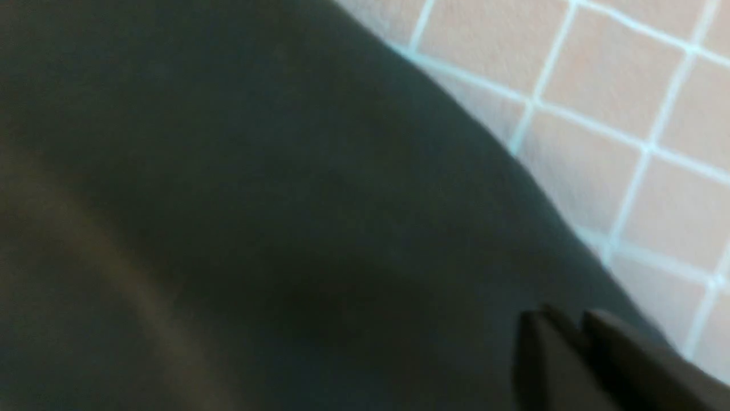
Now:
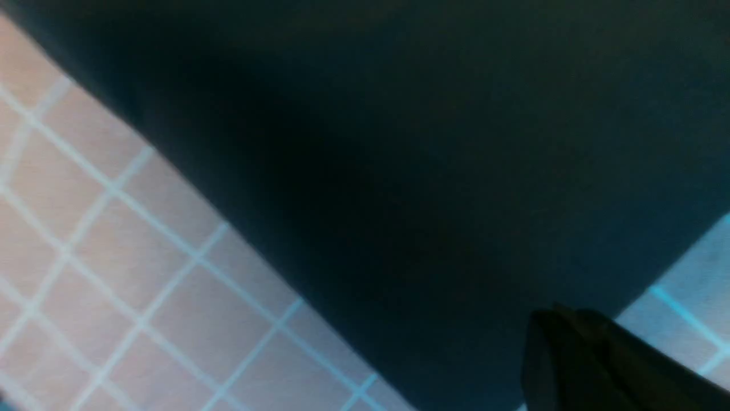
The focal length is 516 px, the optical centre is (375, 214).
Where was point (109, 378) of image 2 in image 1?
out of view
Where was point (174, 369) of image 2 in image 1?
out of view
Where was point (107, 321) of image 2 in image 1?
out of view
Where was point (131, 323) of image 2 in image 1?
out of view
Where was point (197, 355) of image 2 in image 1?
out of view
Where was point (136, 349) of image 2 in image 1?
out of view
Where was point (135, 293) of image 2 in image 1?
out of view
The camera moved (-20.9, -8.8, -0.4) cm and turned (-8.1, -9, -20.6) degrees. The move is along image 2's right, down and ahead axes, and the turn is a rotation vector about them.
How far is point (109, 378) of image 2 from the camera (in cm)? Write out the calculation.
Same point in image 1: out of view, so can't triangulate
Depth ≈ 25.9 cm
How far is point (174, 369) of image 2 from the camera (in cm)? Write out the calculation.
Same point in image 1: out of view, so can't triangulate
Depth ≈ 25.2 cm
